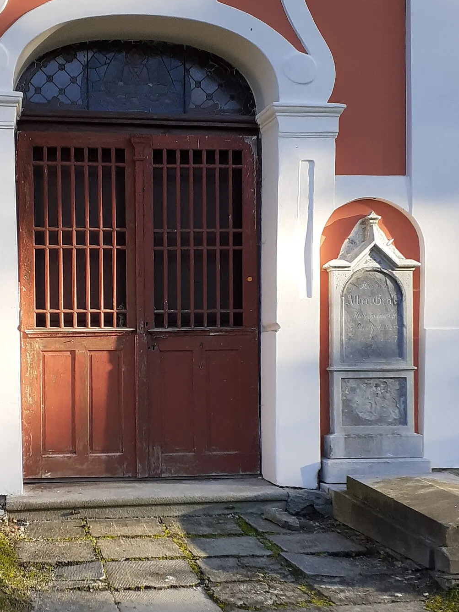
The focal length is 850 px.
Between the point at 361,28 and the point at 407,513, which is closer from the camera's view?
the point at 407,513

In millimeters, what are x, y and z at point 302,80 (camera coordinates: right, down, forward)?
(499, -1569, 6233)

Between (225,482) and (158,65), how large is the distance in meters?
3.13

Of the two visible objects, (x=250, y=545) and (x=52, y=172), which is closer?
(x=250, y=545)

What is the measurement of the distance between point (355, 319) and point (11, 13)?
3178 millimetres

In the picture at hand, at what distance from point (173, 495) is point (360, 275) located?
205 centimetres

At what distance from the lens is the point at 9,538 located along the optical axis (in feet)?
15.8

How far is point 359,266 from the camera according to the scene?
6200mm

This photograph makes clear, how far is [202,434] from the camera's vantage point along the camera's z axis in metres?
6.33

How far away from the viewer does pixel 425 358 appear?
20.9 ft

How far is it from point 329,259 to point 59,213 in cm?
198

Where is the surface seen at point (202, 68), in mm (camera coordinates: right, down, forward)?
(-217, -1782, 6615)

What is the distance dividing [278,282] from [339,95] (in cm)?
144

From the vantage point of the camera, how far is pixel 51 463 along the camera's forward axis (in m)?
6.04

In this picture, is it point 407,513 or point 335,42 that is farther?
point 335,42

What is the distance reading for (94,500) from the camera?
5.53 meters

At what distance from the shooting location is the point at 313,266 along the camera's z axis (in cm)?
619

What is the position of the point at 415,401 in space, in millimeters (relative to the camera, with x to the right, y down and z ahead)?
(1345, 702, 6373)

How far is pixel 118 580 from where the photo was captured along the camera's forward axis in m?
4.16

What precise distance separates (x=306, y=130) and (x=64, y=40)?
6.11 ft

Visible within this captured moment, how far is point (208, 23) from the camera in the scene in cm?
609
